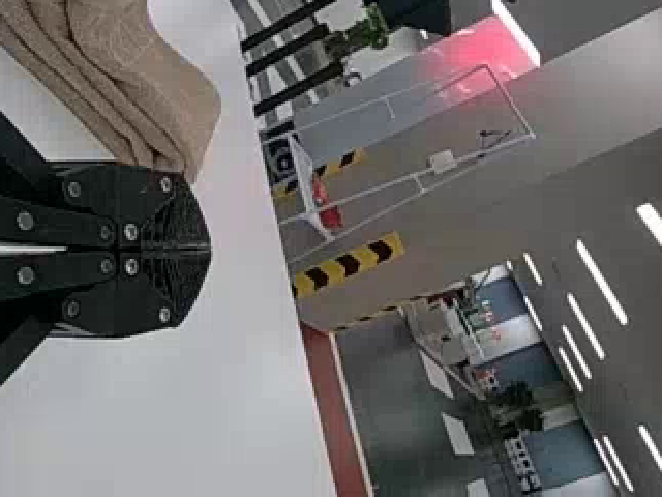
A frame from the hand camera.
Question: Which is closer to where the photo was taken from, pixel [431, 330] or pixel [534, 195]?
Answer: Pixel [534, 195].

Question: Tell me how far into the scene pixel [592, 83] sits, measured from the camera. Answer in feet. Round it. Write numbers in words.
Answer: Seven feet.

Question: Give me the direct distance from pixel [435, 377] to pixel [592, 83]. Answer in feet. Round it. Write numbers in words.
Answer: Nineteen feet.

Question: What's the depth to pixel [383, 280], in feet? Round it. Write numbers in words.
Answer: Nine feet.

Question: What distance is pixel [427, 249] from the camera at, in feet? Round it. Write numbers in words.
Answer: Eight feet.

